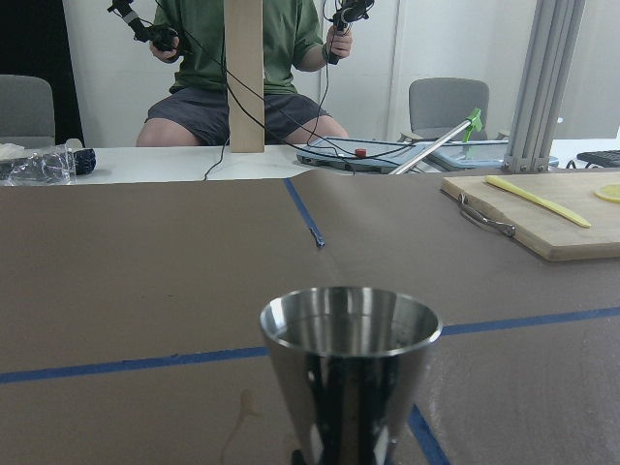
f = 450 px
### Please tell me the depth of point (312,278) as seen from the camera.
About 39.9 centimetres.

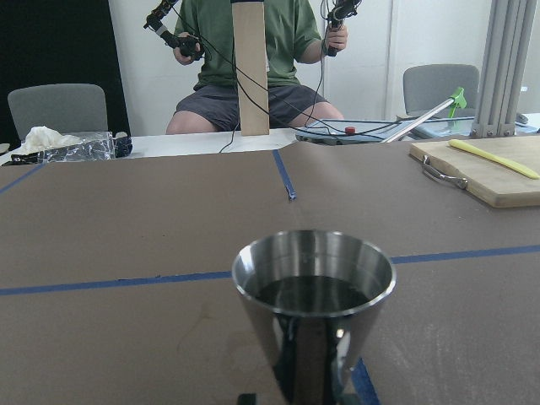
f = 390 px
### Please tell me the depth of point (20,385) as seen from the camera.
About 23.0 centimetres.

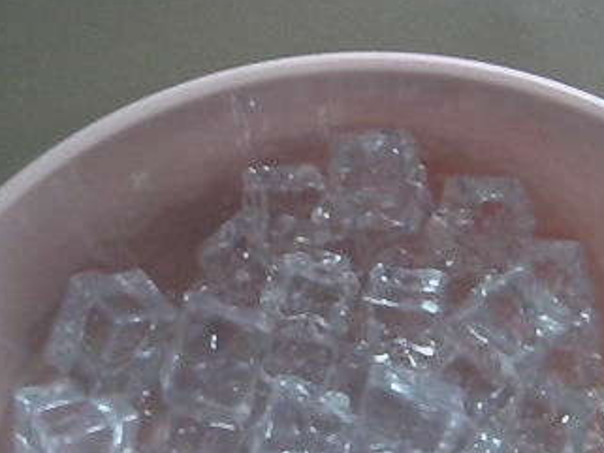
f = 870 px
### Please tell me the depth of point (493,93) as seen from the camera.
About 18.7 centimetres.

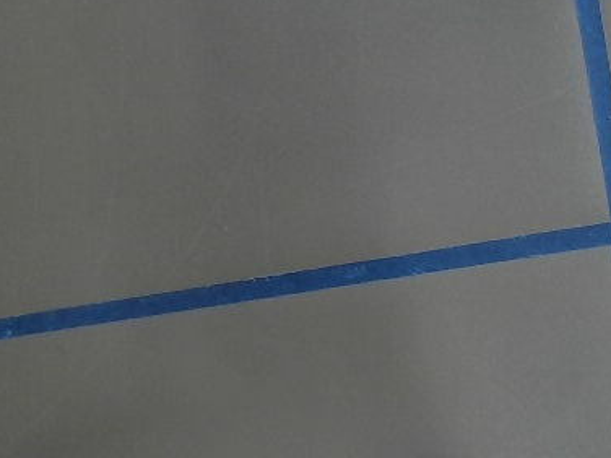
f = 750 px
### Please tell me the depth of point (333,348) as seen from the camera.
About 34.8 centimetres.

